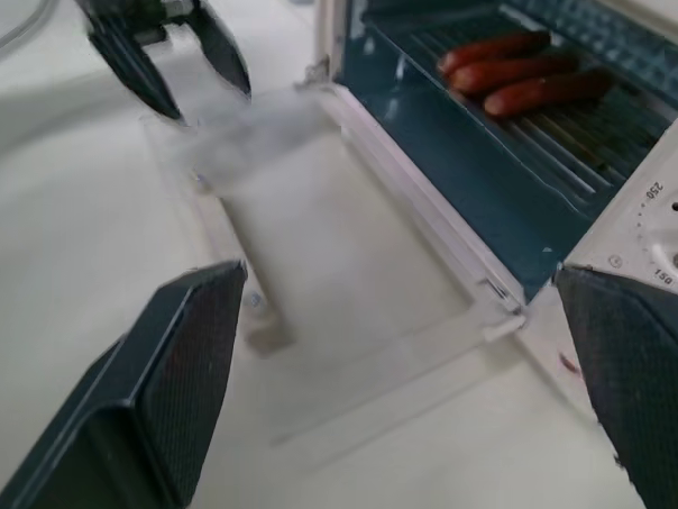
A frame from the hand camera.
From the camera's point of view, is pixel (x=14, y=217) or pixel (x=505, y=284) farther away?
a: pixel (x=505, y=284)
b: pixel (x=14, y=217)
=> b
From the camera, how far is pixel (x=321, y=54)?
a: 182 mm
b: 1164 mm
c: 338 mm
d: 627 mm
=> c
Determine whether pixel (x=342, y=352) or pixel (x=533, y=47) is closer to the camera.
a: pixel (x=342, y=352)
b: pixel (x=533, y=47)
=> a
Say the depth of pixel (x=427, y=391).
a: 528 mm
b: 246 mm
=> b
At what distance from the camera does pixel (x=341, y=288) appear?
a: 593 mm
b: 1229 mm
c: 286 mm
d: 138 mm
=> c
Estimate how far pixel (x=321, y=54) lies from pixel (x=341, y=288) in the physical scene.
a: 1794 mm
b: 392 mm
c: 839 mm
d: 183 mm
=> d
